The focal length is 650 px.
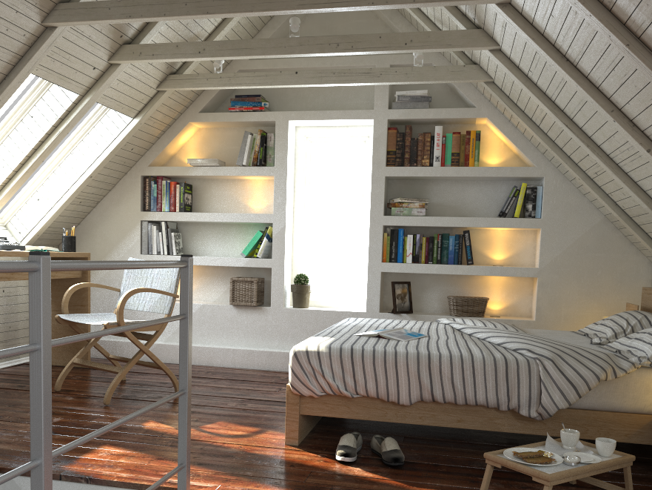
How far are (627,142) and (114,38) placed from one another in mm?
2635

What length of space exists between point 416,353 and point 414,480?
1.73 ft

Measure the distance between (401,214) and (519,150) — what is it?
34.1 inches

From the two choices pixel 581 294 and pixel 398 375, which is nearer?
pixel 398 375

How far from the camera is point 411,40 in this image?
3.42 meters

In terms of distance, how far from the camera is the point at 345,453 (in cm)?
255

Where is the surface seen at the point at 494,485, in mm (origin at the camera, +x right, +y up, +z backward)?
(631, -895, -2363)

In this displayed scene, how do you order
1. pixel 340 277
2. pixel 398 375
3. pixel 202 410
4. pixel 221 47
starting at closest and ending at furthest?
pixel 398 375, pixel 202 410, pixel 221 47, pixel 340 277

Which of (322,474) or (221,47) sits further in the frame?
(221,47)

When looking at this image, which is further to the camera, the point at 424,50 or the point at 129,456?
the point at 424,50

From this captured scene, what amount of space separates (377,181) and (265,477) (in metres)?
2.63

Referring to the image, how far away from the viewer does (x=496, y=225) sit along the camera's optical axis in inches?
174

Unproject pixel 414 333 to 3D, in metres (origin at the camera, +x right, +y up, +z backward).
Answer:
(0.42, -0.42, -3.09)

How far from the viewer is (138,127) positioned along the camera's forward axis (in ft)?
14.7

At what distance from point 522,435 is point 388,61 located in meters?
2.66

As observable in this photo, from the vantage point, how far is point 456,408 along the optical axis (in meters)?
2.67

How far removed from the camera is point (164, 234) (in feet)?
16.0

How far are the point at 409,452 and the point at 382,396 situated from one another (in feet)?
0.97

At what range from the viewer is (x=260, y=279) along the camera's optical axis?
4.79m

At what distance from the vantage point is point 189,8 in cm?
301

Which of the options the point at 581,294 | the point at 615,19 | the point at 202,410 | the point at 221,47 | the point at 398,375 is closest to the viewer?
the point at 615,19

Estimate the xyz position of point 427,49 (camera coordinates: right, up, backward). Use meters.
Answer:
(0.50, 0.97, -3.40)

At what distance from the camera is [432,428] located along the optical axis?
318 centimetres
